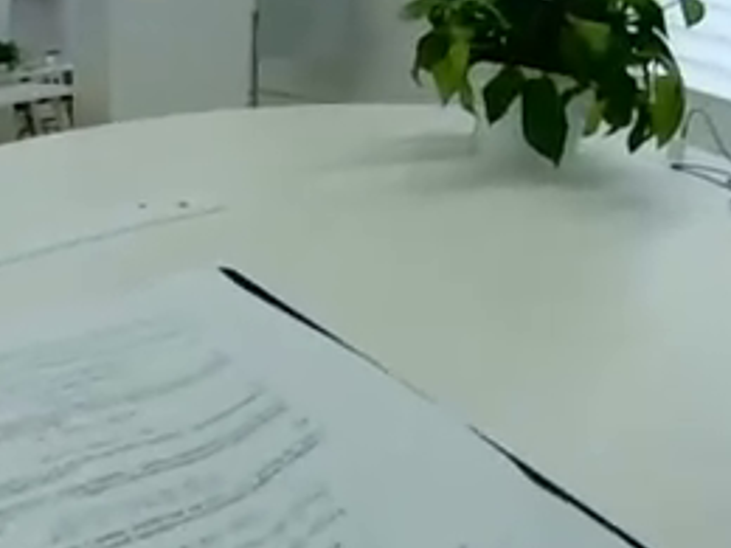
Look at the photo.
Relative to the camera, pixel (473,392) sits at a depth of 24.3cm.
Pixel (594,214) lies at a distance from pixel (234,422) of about 46.8cm.
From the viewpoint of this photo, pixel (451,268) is 37.6cm away.
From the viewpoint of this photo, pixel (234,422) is 19.4cm away.
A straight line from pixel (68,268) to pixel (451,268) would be 24.3cm long.
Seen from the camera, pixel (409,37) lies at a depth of 278.8cm.
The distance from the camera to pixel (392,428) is 19.7cm.
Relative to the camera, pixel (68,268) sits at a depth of 34.3cm.
